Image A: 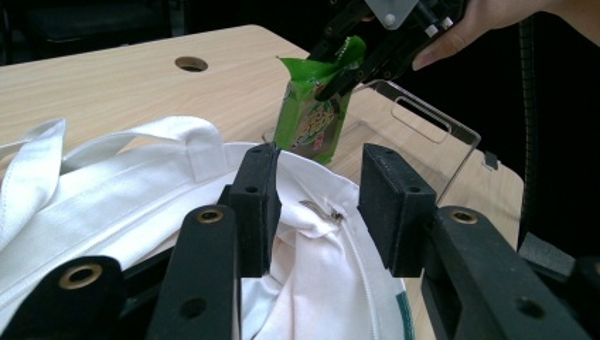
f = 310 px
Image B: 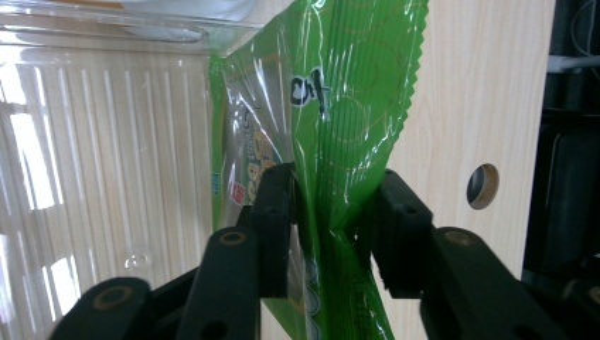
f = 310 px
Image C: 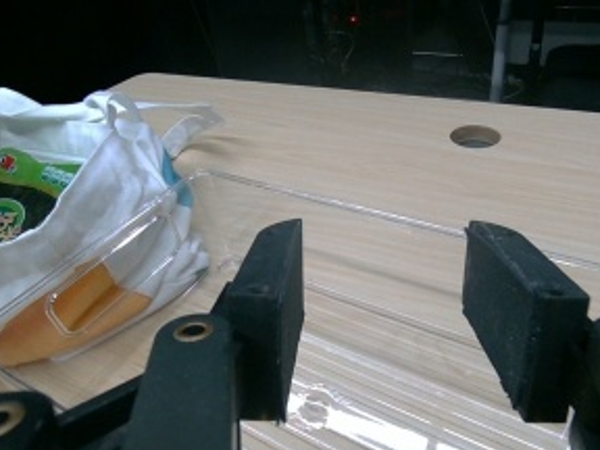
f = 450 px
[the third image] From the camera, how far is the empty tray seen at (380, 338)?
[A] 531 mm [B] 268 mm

B

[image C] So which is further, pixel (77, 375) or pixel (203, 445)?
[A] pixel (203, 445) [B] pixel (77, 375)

B

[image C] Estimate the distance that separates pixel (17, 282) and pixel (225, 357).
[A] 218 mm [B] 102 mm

A

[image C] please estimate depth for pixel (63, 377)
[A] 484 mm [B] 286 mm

B

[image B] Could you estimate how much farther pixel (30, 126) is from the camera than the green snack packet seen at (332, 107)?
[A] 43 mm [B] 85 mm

B

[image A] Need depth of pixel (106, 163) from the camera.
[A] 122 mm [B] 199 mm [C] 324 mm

B

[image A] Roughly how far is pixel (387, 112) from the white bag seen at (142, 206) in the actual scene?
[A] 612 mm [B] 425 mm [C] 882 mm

B

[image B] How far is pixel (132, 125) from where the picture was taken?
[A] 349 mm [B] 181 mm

B

